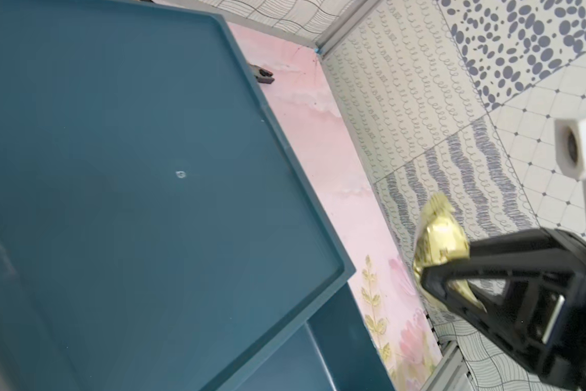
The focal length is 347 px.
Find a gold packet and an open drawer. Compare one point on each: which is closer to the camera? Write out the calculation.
Gold packet: at (439, 239), depth ~ 19.9 cm
Open drawer: at (350, 356), depth ~ 28.2 cm
Compare the depths: 19.9 < 28.2
Closer: gold packet
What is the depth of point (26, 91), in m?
0.145
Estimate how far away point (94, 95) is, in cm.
16.6
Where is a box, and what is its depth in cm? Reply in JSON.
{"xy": [94, 143], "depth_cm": 15.8}
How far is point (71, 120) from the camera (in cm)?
15.4
